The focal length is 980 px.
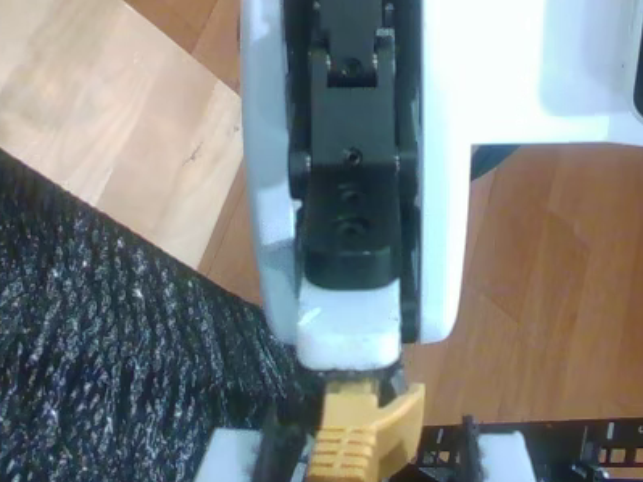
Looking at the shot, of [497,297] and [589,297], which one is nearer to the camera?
[497,297]

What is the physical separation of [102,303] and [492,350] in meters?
1.899

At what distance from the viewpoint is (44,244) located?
54.2 centimetres

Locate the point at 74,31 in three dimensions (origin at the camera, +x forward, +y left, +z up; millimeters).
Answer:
(712, 175, 149)

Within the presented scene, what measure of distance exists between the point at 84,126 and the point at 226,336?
0.643 ft

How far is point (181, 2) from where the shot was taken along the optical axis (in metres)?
1.964

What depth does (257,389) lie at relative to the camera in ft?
2.070

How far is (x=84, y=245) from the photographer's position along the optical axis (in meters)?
0.560

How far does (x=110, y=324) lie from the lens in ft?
1.849

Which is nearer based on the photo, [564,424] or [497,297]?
[564,424]

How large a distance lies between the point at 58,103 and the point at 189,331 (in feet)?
0.667

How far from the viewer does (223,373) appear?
24.20 inches

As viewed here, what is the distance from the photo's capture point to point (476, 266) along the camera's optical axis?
7.761ft

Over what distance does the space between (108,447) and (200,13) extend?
155.6 centimetres

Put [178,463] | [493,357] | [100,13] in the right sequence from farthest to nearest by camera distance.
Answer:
[493,357] → [100,13] → [178,463]

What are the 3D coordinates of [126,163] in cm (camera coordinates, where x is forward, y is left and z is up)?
(72.5, 14.2, 5.6)

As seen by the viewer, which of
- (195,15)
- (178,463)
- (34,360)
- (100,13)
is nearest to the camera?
(34,360)

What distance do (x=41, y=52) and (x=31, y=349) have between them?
25.0 cm

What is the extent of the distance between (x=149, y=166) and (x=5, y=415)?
0.268 meters

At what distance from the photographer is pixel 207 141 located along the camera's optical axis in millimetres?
784

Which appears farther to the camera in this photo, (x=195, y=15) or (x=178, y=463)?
(x=195, y=15)

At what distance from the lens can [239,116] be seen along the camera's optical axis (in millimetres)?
811

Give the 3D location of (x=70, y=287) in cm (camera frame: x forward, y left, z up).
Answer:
(55.0, 13.8, -2.6)
